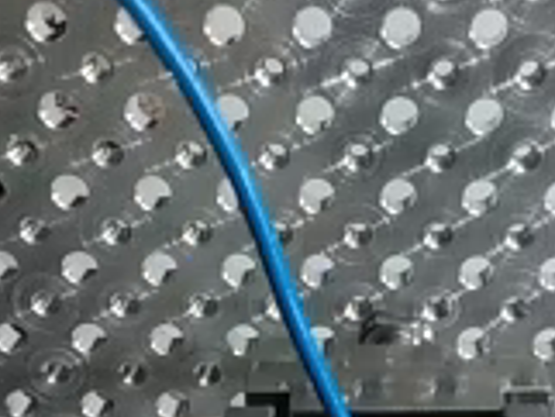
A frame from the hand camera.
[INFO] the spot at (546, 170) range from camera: 24.6 cm
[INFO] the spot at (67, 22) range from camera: 24.7 cm
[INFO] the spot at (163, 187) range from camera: 26.0 cm
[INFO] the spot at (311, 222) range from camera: 25.7 cm
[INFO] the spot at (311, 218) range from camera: 25.6 cm
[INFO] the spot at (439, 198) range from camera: 25.1 cm
